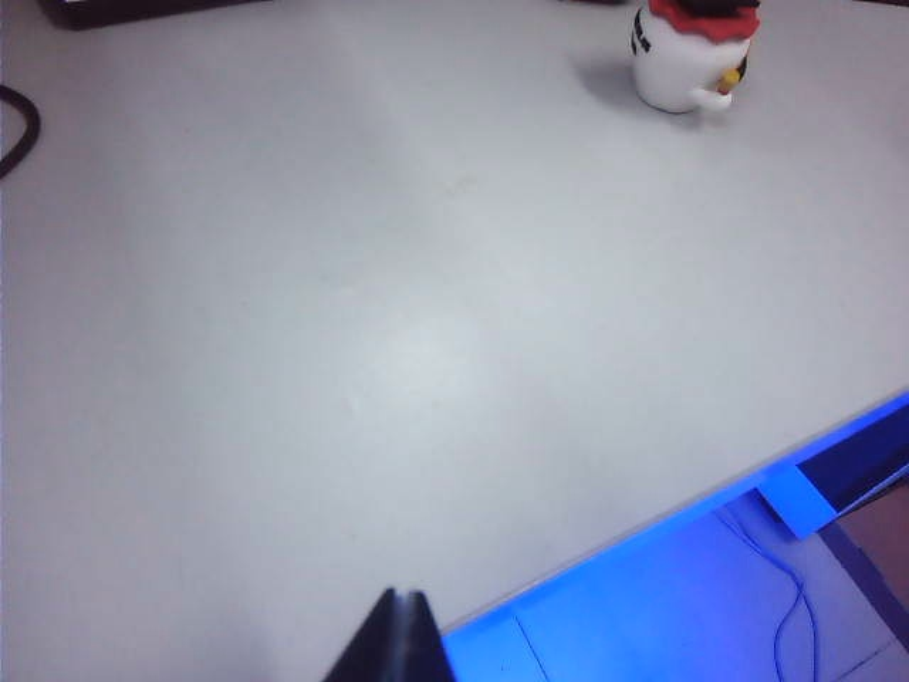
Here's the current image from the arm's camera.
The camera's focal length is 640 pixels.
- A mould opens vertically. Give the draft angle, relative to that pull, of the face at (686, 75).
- 11°
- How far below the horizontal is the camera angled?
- 52°
